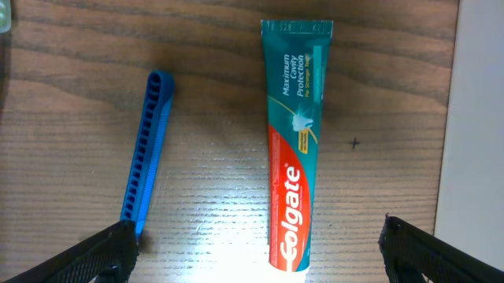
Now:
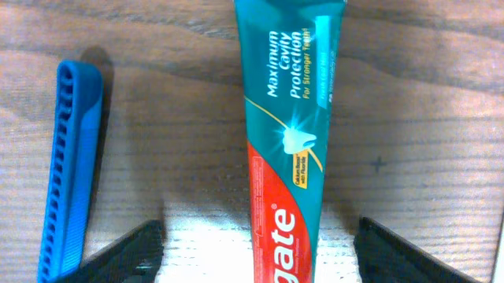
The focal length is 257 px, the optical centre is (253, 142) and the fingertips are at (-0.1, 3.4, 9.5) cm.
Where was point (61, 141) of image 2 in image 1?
[146, 123]
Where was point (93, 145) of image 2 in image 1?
[164, 127]
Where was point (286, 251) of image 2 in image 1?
[294, 194]
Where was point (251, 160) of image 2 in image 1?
[271, 136]
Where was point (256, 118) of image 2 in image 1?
[275, 108]
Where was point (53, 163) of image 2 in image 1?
[139, 138]
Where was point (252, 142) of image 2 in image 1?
[272, 124]
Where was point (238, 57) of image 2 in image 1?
[262, 70]
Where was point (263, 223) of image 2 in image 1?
[279, 177]
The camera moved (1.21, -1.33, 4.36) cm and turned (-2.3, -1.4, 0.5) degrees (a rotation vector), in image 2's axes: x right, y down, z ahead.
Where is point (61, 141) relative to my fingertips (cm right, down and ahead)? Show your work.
Match in image 1: (146, 123)
Lens distortion: small
With the camera's turn undone = (146, 123) rotated by (2.3, 1.4, -0.5) degrees = (153, 114)
Shift in x = 153 − 61 = 92 px
Pixels from centre = 153 − 253 = -100 px
Depth = (focal length × move right − pixels from centre × move ahead) ÷ shift = (257 × 1.21 − (-100) × 4.36) ÷ 92 = (310.97 − (-436)) ÷ 92 = 746.97 ÷ 92 = 8.1 cm
Right of the camera = (x − centre x) × depth ÷ focal length = (61 − 253) × 8.1 ÷ 257 = -6.1 cm
Down from the camera = (y − centre y) × depth ÷ focal length = (141 − 142) × 8.1 ÷ 257 = 0.0 cm
From the fingertips = (right, down, depth) − fingertips = (-6.1, 0.0, 8.1) − (-0.1, 3.4, 9.5) = (-6.0, -3.4, -1.4) cm
Between the fingers? no
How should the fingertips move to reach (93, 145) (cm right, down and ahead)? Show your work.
Match in image 1: (164, 127)
Lens distortion: small
With the camera's turn undone = (164, 127) rotated by (2.3, 1.4, -0.5) degrees = (171, 118)
Shift in x = 171 − 93 = 78 px
Pixels from centre = 171 − 253 = -82 px
Depth = (focal length × move right − pixels from centre × move ahead) ÷ shift = (257 × 1.21 − (-82) × 4.36) ÷ 78 = (310.97 − (-357.52)) ÷ 78 = 668.49 ÷ 78 = 8.6 cm
Right of the camera = (x − centre x) × depth ÷ focal length = (93 − 253) × 8.6 ÷ 257 = -5.4 cm
Down from the camera = (y − centre y) × depth ÷ focal length = (145 − 142) × 8.6 ÷ 257 = 0.1 cm
From the fingertips = (right, down, depth) − fingertips = (-5.4, 0.1, 8.6) − (-0.1, 3.4, 9.5) = (-5.3, -3.3, -0.9) cm
Between the fingers? no
